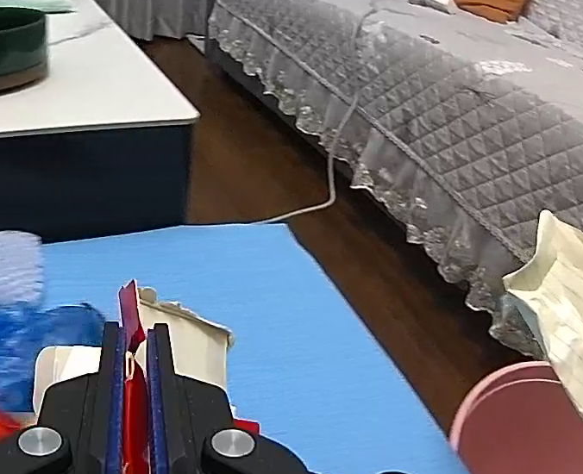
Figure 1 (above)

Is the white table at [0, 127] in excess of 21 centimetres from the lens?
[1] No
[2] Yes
2

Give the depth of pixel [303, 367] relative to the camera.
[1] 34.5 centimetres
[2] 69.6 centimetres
1

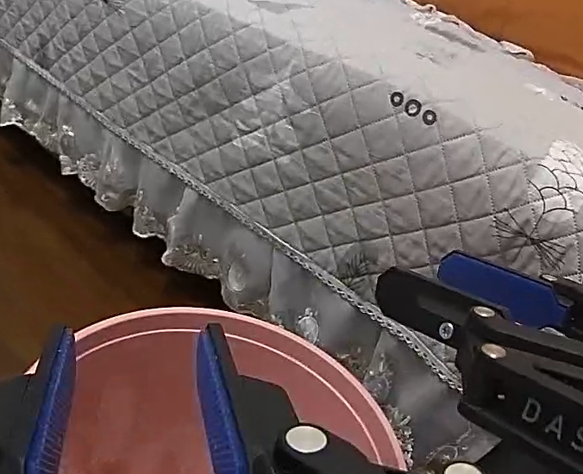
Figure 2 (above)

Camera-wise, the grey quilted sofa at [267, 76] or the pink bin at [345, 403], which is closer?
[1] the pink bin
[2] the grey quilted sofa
1

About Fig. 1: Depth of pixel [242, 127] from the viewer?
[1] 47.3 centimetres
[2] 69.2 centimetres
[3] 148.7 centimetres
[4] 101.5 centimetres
3

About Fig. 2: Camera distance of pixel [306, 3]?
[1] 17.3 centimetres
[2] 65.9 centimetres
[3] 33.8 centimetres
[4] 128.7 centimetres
2

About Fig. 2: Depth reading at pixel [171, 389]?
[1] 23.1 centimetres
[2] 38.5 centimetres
2

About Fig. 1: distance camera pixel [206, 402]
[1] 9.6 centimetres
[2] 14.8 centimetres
1

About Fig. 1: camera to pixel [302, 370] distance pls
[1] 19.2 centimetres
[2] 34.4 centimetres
2

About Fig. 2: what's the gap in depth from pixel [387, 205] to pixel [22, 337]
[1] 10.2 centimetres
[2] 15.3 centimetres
1

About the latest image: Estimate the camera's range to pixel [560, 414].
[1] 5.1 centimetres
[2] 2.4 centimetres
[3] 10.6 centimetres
3

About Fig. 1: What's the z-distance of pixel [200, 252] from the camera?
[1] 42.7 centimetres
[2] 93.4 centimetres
1

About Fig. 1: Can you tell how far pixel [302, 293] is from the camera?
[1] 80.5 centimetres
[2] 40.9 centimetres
2

